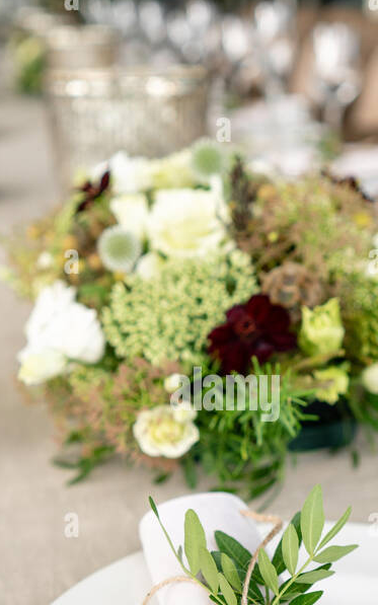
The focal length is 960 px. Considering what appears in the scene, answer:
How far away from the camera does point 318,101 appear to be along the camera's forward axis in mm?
2174

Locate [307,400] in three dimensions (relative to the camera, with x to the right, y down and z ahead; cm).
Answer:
(9, 7, 72)

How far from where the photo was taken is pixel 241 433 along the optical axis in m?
0.71

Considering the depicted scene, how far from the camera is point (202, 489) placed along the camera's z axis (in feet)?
2.34

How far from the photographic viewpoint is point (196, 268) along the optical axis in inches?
29.1

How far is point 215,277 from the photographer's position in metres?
0.74

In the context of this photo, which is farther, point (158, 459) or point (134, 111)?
point (134, 111)

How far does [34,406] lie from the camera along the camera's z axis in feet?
2.93

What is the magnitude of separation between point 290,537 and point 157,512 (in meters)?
0.08

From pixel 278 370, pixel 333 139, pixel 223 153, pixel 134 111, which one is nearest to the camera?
pixel 278 370

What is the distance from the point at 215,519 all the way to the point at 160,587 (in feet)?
0.19

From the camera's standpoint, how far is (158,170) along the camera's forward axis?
2.83ft

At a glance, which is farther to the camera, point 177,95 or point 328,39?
point 328,39

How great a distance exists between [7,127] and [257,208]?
2.22 meters

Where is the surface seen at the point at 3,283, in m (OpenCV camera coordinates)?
(-0.25, -0.02, 1.31)

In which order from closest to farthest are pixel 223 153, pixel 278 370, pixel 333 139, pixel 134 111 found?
pixel 278 370
pixel 223 153
pixel 134 111
pixel 333 139

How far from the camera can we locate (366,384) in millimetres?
748

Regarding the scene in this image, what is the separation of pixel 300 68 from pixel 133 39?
0.79m

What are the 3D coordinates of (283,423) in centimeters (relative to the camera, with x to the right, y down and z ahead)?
(7, 9, 69)

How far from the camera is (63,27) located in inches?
130

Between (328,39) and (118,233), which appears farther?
(328,39)

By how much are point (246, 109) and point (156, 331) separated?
194 centimetres

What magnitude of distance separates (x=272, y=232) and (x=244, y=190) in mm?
52
